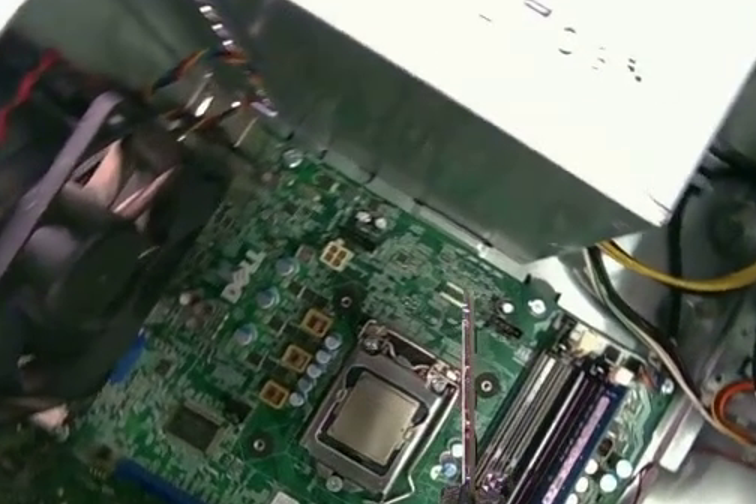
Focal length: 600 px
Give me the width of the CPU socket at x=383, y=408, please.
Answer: Probably around 0.049 metres.
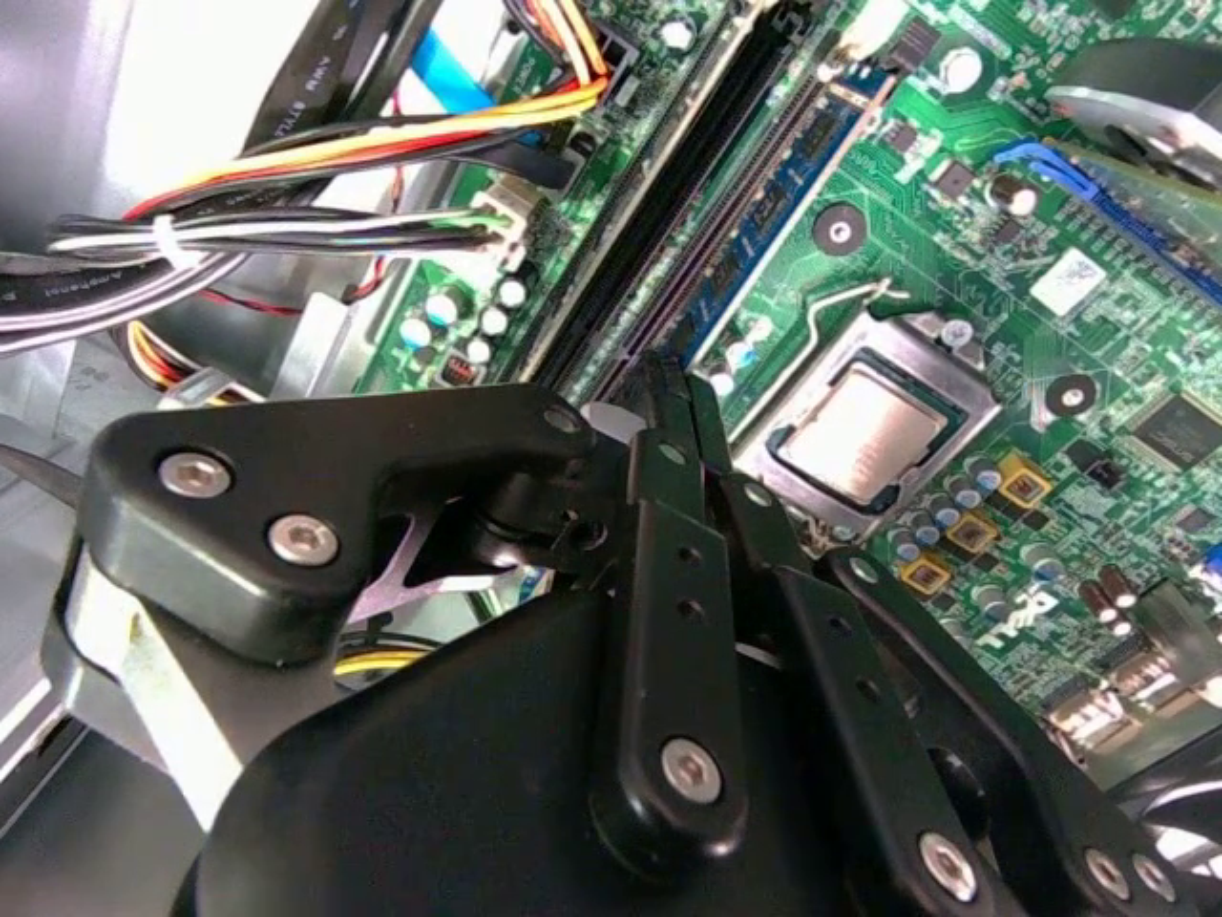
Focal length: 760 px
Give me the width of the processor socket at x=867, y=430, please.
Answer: Probably around 0.032 metres.
